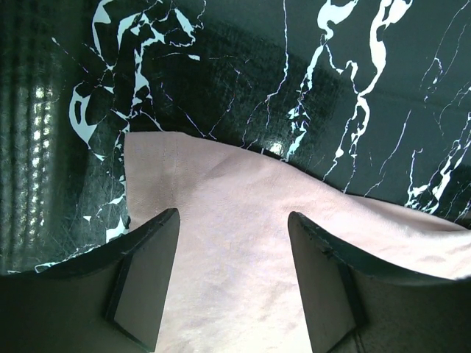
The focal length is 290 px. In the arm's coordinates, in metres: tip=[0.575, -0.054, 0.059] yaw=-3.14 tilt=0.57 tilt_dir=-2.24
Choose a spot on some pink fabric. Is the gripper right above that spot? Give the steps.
Pink fabric: pixel (234, 298)
Where the gripper would land: (217, 195)
Gap right in the picture: about 0.018 m
Gap up in the picture: about -0.106 m
Picture right, in the arm's axes = (cos(yaw), sin(yaw)) = (cos(-3.14), sin(-3.14)) = (-1.000, -0.002)
Picture up, in the arm's axes = (-sin(yaw), cos(yaw)) = (0.002, -1.000)
Move = gap right * picture right + gap up * picture up = 0.018 * (-1.000, -0.002) + (-0.106) * (0.002, -1.000) = (-0.018, 0.106) m
Goal = tip + move = (0.575, -0.054) + (-0.018, 0.106) = (0.557, 0.052) m
Distance to move = sqrt((-0.018)^2 + 0.106^2) = 0.108 m
Lined up (within 0.02 m)? 0.108 >= 0.02, so no
